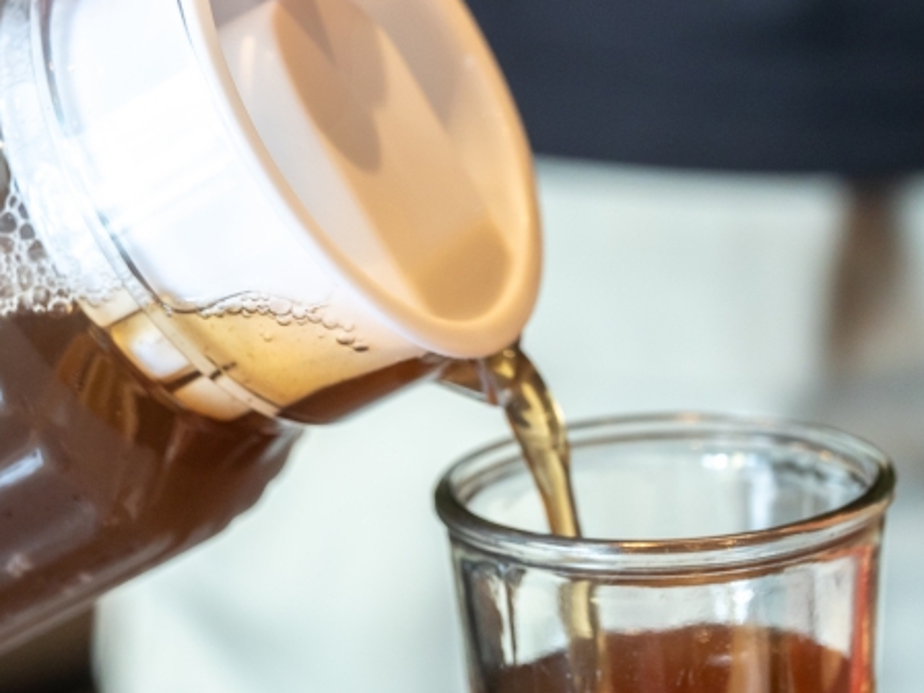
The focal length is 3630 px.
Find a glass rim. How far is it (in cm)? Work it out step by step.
Position in the image: (667, 551)
Edges: (436, 510), (896, 479)
Size in pixels = √((896 − 436)² + (510 − 479)²) = 461 px
Real size ≈ 7.1 cm
Depth = focal length × real size / size in pixels = 3630 × 7.1 / 461 = 55.9 cm
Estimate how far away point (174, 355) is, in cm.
56.0
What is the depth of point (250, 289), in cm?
54.3
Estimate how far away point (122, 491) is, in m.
0.57
